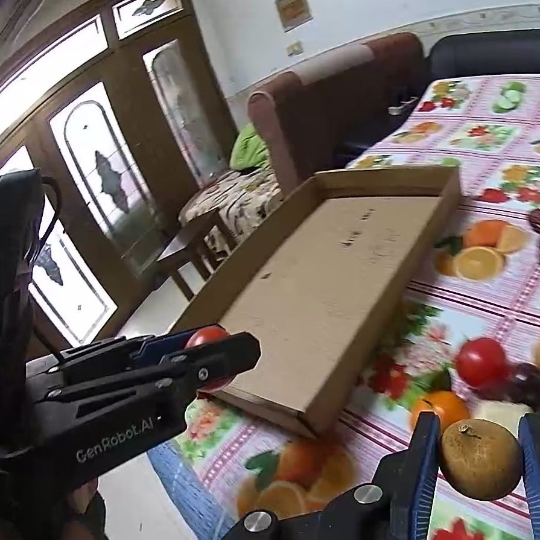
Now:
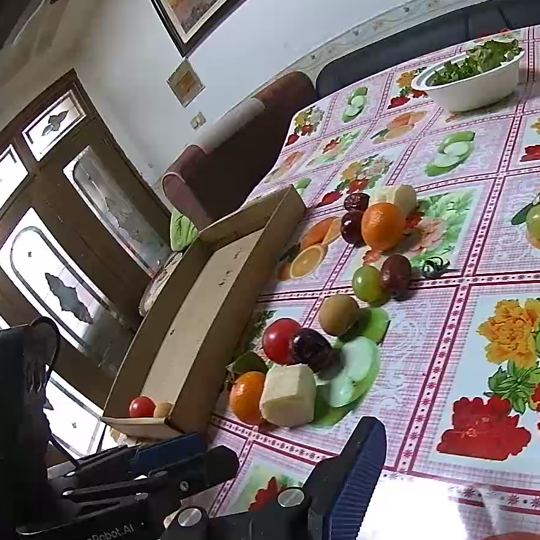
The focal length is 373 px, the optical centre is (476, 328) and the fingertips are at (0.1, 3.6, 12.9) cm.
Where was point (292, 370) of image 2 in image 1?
[518, 411]
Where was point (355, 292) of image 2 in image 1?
out of view
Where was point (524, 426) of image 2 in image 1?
out of view
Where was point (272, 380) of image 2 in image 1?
[493, 416]
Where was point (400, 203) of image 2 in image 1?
out of view
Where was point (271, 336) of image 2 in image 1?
[473, 356]
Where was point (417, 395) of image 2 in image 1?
out of view
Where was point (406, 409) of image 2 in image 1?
out of view
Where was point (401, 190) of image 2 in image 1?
out of view
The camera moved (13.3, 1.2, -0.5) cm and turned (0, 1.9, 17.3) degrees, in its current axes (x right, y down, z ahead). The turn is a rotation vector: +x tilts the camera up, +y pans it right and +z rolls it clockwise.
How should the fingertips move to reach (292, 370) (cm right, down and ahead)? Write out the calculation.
Match in image 1: (518, 411)
Lens distortion: too large to triangulate
Depth by eye ≈ 19.5 cm
Right of the camera ≈ -10.6 cm
Down from the camera ≈ 2.5 cm
From the fingertips = (right, down, depth) - fingertips = (-10.6, 2.5, 19.5) - (0.1, 3.6, 12.9) = (-10.7, -1.1, 6.6) cm
Between the fingers? no
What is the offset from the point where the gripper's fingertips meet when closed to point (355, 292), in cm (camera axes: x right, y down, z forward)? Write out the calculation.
Match in image 1: out of view, so can't triangulate
Depth by eye ≈ 23.7 cm
Right of the camera ≈ -8.0 cm
Down from the camera ≈ -2.3 cm
From the fingertips = (right, down, depth) - fingertips = (-8.0, -2.3, 23.7) - (0.1, 3.6, 12.9) = (-8.1, -5.9, 10.8) cm
Between the fingers? no
